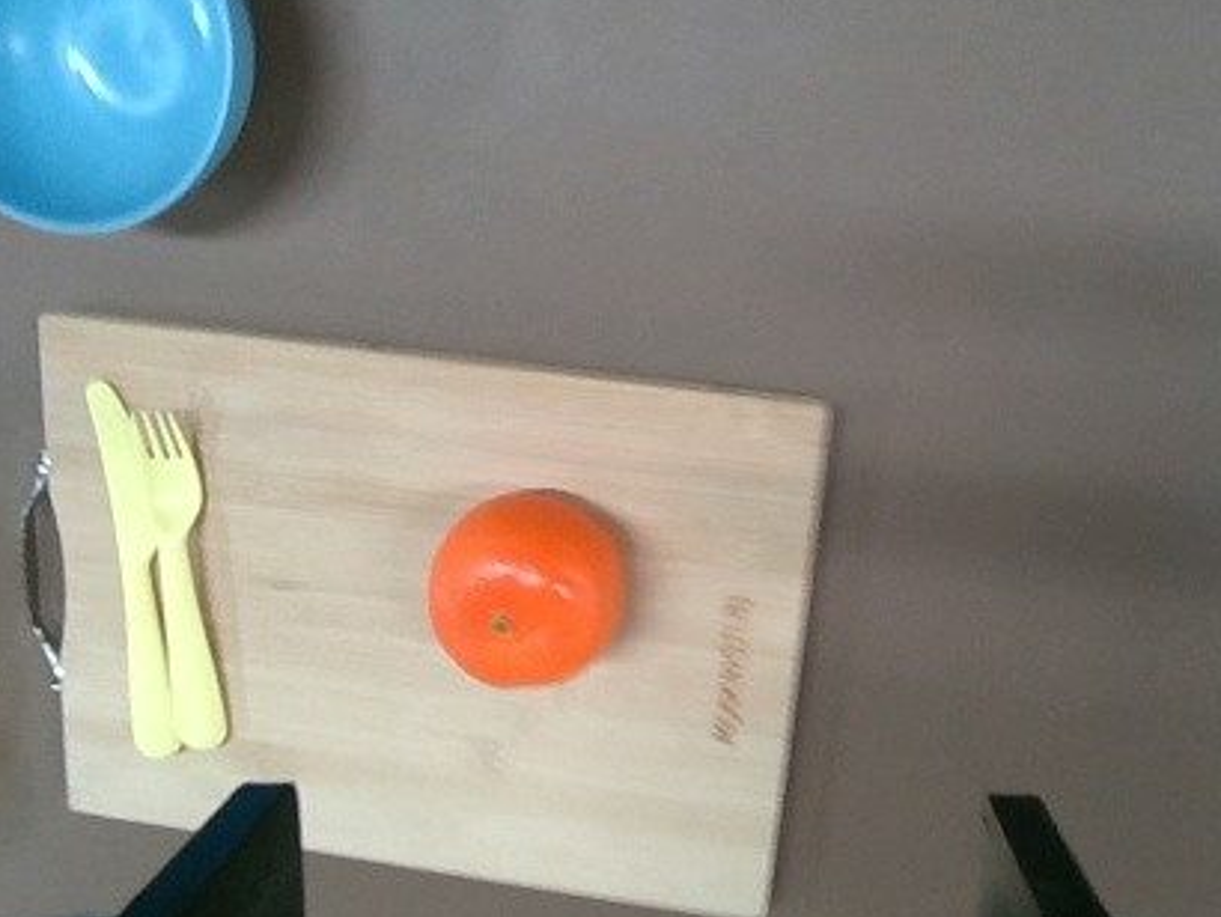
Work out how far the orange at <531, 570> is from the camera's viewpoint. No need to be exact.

about 43 centimetres

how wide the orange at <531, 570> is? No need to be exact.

about 8 centimetres

